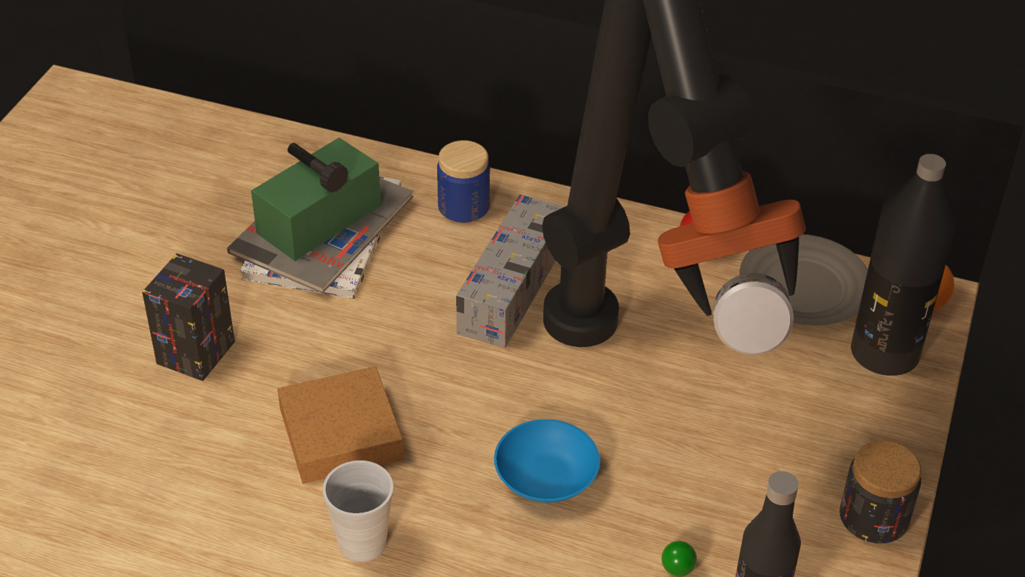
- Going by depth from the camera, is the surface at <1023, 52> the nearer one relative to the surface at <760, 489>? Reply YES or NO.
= NO
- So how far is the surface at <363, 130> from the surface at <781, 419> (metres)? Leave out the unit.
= 0.98
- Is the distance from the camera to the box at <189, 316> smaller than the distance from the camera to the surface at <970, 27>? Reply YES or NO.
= YES
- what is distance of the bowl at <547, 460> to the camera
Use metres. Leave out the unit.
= 1.95
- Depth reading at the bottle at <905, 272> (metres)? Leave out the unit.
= 1.94
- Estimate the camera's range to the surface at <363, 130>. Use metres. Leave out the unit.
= 2.68
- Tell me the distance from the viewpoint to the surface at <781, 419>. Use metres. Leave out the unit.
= 2.00
